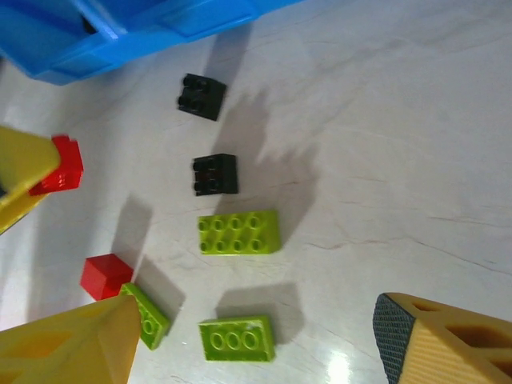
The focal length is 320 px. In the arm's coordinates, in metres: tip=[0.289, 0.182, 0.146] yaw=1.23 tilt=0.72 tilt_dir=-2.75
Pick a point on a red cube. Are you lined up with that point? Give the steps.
Red cube: pixel (104, 277)
Spot straight below the gripper: (358, 253)
Offset right in the picture: about -0.232 m
Offset up in the picture: about -0.033 m
Picture right, in the arm's axes = (cos(yaw), sin(yaw)) = (cos(1.23), sin(1.23)) = (0.334, 0.942)
Picture up, in the arm's axes = (-sin(yaw), cos(yaw)) = (-0.942, 0.334)
Move = offset right * picture right + offset up * picture up = -0.232 * (0.334, 0.942) + (-0.033) * (-0.942, 0.334) = (-0.046, -0.230) m
Target = tip + move = (0.289, 0.182) + (-0.046, -0.230) = (0.243, -0.048) m
Length of the move = sqrt((-0.046)^2 + (-0.230)^2) = 0.235 m
Lined up (within 0.02 m)? 0.235 >= 0.02, so no
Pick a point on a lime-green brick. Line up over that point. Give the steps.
Lime-green brick: pixel (237, 337)
Spot straight below the gripper: (358, 253)
Offset right in the picture: about -0.092 m
Offset up in the picture: about -0.070 m
Picture right, in the arm's axes = (cos(yaw), sin(yaw)) = (cos(1.23), sin(1.23)) = (0.334, 0.942)
Picture up, in the arm's axes = (-sin(yaw), cos(yaw)) = (-0.942, 0.334)
Move = offset right * picture right + offset up * picture up = -0.092 * (0.334, 0.942) + (-0.070) * (-0.942, 0.334) = (0.035, -0.110) m
Target = tip + move = (0.289, 0.182) + (0.035, -0.110) = (0.324, 0.072) m
Length of the move = sqrt(0.035^2 + (-0.110)^2) = 0.115 m
Already lined up (within 0.02 m)? 0.115 >= 0.02, so no
